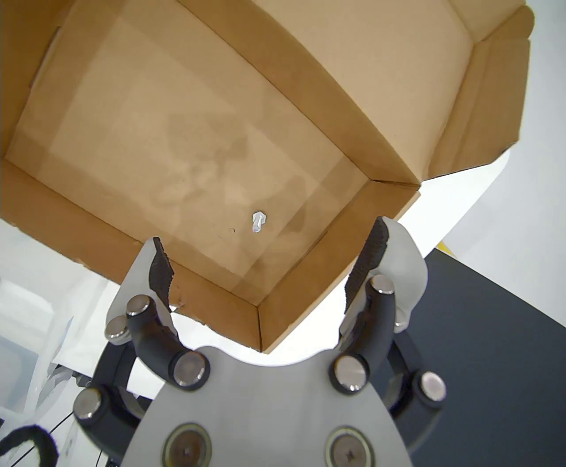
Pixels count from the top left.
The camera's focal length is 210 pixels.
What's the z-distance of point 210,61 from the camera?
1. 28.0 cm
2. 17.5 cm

2

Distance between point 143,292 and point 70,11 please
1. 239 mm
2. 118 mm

1

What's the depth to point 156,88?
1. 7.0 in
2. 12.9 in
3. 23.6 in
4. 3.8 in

1

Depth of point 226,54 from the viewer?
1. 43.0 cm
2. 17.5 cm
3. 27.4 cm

2

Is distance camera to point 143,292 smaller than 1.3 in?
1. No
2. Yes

1

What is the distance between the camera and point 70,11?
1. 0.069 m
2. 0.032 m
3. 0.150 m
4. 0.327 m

3

